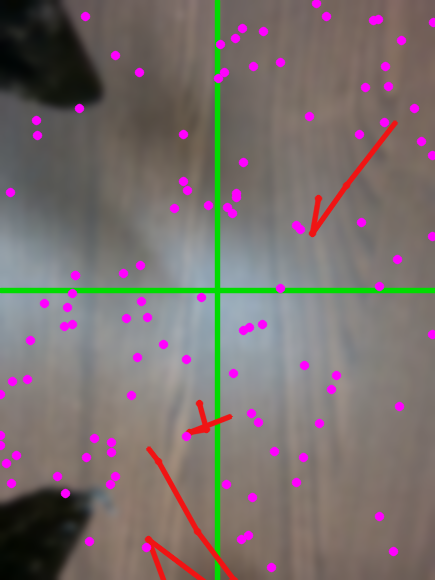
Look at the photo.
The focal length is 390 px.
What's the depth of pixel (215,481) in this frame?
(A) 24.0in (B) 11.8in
B
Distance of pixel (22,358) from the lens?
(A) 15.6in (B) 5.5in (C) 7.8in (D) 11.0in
D
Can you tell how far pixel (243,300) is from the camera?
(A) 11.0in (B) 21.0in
A
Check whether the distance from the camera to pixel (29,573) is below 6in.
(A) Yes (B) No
A
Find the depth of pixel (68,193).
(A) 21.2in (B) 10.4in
B
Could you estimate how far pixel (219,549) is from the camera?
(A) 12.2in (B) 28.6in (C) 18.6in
A
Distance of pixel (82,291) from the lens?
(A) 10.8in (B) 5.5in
A
